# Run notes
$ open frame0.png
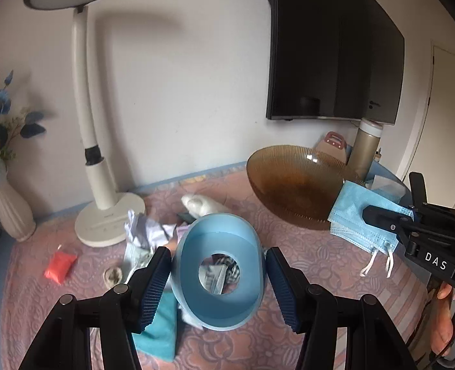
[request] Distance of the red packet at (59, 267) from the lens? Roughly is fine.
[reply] 8 inches.
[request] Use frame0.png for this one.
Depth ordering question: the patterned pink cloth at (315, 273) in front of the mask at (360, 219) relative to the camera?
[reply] No.
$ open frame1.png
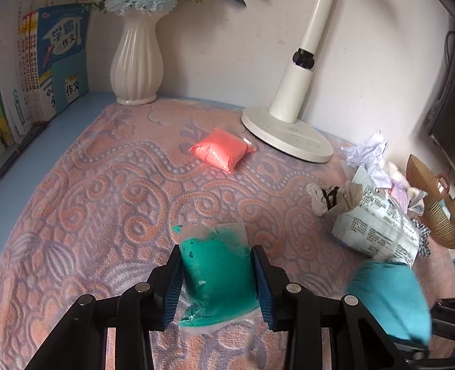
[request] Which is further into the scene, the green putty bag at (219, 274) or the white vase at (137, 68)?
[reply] The white vase.
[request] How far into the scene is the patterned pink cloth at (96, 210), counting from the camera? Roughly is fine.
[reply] 5 inches.
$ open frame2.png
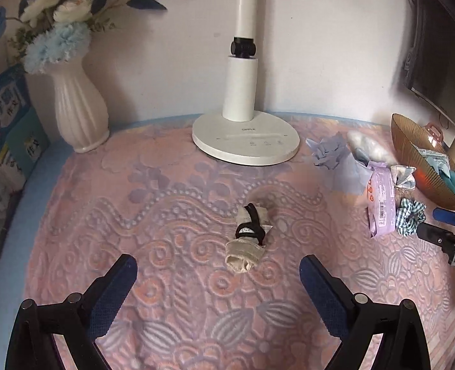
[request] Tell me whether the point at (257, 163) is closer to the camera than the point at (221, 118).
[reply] Yes.
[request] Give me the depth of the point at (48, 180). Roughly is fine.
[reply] 8 inches.
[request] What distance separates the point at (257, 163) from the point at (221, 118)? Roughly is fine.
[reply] 4 inches.
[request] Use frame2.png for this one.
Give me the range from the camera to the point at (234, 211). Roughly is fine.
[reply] 7 inches.
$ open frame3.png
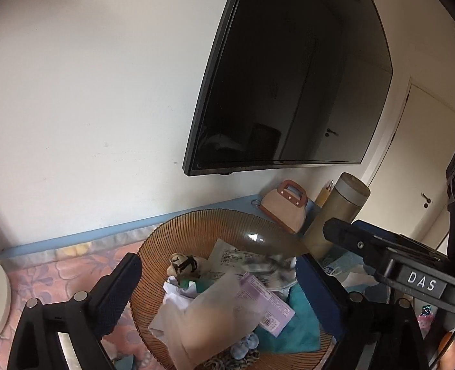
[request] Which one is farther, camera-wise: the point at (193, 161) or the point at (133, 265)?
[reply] The point at (193, 161).
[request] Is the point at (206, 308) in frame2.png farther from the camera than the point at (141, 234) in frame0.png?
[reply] No.
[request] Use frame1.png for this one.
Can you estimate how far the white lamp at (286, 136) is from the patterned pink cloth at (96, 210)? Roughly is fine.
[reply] 9 inches.
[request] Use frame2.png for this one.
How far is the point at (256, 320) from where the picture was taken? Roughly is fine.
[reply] 5 inches.
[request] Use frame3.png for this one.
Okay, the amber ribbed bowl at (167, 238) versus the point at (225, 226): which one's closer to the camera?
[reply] The amber ribbed bowl at (167, 238).
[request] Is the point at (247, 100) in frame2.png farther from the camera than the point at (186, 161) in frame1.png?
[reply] Yes.
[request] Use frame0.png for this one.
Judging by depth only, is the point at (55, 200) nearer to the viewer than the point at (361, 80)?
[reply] Yes.
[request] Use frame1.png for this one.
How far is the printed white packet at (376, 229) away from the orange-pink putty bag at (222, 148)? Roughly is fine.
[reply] 7 inches.
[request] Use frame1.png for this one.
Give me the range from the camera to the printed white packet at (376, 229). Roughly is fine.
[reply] 6 inches.
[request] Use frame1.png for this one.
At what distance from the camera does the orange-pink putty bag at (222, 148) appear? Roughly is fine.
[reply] 7 inches.
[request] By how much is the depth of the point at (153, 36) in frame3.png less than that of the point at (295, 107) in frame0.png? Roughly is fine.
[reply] 9 inches.
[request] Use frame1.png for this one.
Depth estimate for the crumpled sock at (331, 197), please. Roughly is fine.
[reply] 7 inches.
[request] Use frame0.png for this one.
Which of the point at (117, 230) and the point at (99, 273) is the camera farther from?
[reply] The point at (117, 230).
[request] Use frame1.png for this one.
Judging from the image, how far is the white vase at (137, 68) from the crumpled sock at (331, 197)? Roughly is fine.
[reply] 12 inches.
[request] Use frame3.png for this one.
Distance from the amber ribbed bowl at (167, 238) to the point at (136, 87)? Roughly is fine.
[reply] 8 inches.
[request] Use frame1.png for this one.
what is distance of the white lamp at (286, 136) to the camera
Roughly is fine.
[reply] 10 inches.
